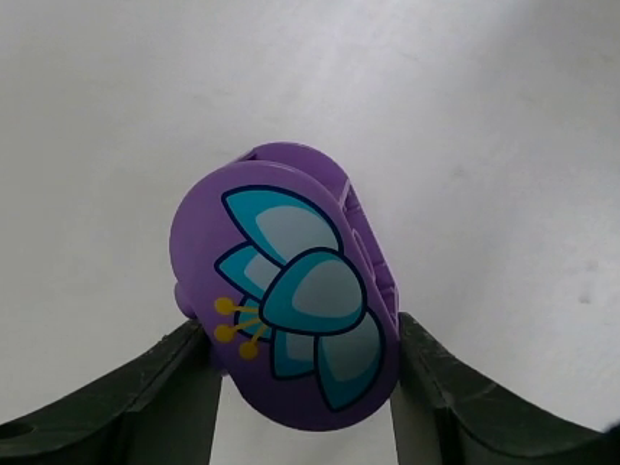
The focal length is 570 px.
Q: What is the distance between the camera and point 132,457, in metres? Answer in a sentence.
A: Point 132,457 appears at a camera distance of 0.078 metres.
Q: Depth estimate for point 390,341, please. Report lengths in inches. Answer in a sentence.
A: From the lens, point 390,341 is about 4.6 inches away.
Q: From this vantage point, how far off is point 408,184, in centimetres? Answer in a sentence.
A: From the viewpoint of this photo, point 408,184 is 19.6 centimetres away.
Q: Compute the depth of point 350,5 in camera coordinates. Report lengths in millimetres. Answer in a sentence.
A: Relative to the camera, point 350,5 sits at a depth of 190 millimetres.
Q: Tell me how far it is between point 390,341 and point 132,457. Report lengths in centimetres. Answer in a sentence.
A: Point 390,341 and point 132,457 sit about 5.8 centimetres from each other.
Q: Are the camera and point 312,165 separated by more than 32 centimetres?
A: no
